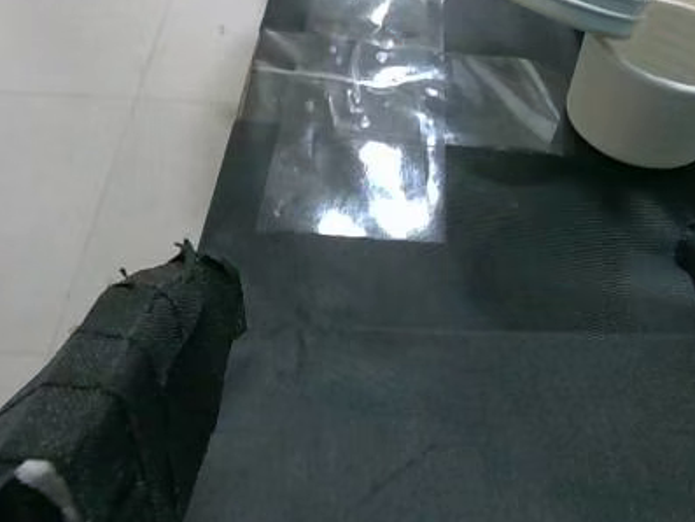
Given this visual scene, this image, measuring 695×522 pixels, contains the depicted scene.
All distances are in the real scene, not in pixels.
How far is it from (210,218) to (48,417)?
0.149 meters

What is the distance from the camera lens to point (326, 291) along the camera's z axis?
0.194 meters

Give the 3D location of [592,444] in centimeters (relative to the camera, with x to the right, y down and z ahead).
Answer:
(5.9, 4.4, 16.9)

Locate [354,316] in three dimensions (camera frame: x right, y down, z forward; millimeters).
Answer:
(2, 14, 189)

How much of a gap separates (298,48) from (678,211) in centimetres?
14.8

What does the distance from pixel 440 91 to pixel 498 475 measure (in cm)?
14.1

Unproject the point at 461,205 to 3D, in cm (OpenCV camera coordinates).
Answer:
(3.5, -1.7, 21.6)

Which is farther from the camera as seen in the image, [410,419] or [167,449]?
[410,419]

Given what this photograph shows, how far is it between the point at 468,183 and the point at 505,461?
0.299ft

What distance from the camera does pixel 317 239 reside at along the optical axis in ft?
0.677

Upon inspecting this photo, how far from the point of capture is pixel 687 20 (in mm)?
221

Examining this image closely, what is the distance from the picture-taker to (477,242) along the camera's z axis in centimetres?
20.7

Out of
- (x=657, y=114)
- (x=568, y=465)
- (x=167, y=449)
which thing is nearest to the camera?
(x=167, y=449)

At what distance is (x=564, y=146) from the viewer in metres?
0.236

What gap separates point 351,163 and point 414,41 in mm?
76

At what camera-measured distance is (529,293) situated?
0.196 meters

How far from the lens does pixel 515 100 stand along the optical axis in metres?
0.250

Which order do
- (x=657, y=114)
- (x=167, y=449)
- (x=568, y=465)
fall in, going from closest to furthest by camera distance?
(x=167, y=449), (x=568, y=465), (x=657, y=114)

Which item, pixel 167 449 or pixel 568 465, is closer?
pixel 167 449

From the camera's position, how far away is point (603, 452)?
16.8 cm

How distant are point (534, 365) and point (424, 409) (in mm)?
32

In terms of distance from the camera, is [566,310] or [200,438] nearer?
[200,438]

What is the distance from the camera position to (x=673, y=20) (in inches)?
8.76
